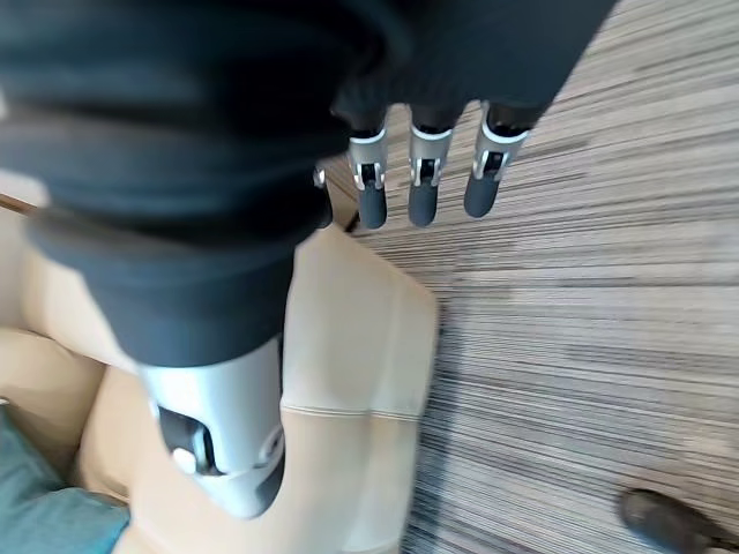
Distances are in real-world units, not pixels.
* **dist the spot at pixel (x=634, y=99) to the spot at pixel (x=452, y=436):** 670 mm
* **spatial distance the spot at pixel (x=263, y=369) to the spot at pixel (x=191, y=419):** 15 mm
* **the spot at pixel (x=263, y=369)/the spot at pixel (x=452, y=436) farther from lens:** The spot at pixel (x=452, y=436)
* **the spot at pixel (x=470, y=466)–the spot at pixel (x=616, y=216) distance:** 492 mm
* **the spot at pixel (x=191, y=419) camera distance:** 65 mm
